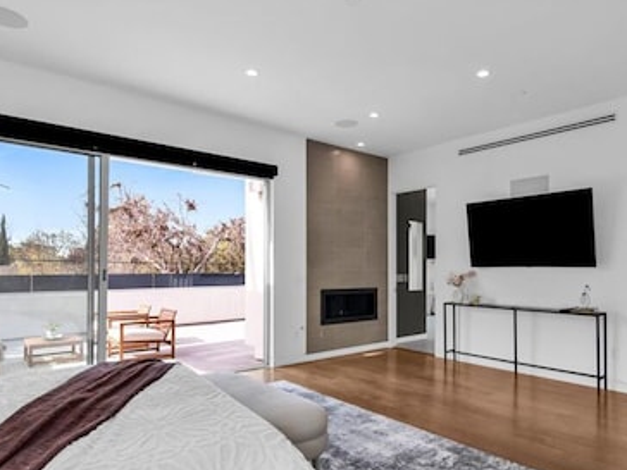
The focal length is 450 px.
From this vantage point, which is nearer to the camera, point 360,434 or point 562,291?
point 360,434

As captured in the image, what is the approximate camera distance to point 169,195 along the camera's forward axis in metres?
9.71

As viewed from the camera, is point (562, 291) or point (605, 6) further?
point (562, 291)

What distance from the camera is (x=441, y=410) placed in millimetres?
3653

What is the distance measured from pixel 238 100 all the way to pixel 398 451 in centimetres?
356

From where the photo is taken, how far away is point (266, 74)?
158 inches

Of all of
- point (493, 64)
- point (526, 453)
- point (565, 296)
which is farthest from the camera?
point (565, 296)

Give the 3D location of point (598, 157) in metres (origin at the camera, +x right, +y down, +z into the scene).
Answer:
(2.93, -0.79, 4.42)

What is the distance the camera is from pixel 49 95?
13.6 feet

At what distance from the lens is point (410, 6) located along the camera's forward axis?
2.90m

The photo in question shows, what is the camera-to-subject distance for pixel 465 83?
4051mm

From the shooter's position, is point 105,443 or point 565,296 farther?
point 565,296

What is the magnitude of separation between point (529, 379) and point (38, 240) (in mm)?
5042

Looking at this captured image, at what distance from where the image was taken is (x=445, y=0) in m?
2.83

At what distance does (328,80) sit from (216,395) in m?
2.97

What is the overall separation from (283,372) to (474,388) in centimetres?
211

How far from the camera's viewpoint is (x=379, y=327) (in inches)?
258

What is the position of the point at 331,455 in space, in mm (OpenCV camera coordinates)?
(126, 1425, 2792)

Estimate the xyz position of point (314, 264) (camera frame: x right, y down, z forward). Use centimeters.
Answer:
(4, 40, 591)

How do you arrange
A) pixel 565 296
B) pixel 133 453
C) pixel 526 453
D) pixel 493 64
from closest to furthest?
pixel 133 453 < pixel 526 453 < pixel 493 64 < pixel 565 296

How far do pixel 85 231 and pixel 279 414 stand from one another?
3060 millimetres

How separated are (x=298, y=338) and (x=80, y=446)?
420 cm

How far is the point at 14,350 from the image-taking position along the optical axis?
3.98 meters
